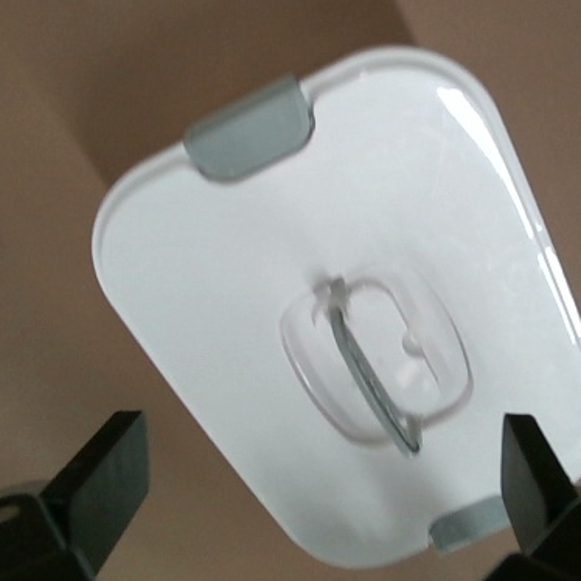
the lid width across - 24 cm.
